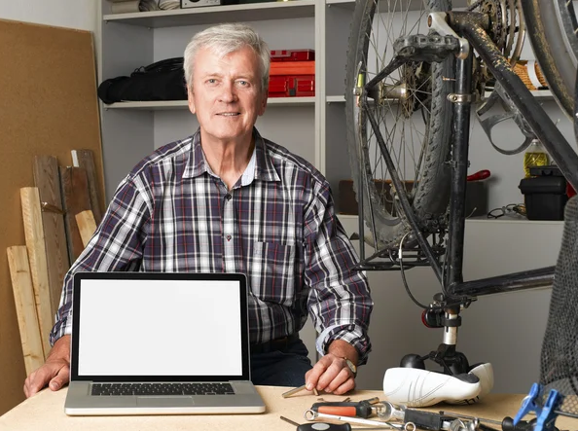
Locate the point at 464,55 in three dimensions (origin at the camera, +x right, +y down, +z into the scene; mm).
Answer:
(245, -223, 1124)

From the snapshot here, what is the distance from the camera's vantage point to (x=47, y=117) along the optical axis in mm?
3099

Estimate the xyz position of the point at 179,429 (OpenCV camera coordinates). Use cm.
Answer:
(-15, 29, 111)

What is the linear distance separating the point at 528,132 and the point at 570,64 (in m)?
0.18

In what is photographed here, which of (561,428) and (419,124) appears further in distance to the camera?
(419,124)

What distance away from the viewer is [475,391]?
115cm

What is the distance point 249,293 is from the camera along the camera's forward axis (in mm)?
1803

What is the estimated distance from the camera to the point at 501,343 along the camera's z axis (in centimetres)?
279

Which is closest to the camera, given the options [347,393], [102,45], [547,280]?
[547,280]

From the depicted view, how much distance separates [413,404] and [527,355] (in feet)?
5.65

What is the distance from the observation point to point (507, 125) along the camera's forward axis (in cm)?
305

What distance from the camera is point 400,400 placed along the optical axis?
1173mm

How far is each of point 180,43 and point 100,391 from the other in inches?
107

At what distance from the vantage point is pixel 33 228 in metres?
2.98

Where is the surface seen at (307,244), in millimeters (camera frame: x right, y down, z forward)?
(41, 67, 1839)

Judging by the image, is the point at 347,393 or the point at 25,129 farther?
the point at 25,129

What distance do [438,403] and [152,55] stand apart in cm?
286

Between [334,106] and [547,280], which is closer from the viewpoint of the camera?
[547,280]

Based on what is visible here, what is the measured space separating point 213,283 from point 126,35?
2.43 m

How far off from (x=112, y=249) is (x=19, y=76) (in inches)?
58.7

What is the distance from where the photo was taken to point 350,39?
5.77 ft

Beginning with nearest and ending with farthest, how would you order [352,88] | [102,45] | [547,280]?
1. [547,280]
2. [352,88]
3. [102,45]

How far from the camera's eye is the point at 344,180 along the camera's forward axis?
9.86 feet
